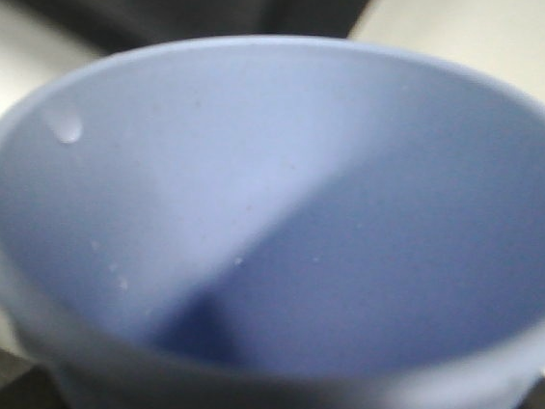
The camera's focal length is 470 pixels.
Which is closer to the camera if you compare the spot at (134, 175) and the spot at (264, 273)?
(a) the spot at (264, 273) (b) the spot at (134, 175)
(b) the spot at (134, 175)
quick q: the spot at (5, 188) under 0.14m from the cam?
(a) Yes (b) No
(a) Yes
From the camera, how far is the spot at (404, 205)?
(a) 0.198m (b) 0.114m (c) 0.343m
(b) 0.114m
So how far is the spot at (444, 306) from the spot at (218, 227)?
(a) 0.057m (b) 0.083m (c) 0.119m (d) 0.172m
(a) 0.057m
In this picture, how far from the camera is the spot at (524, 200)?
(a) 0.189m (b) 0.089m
(b) 0.089m
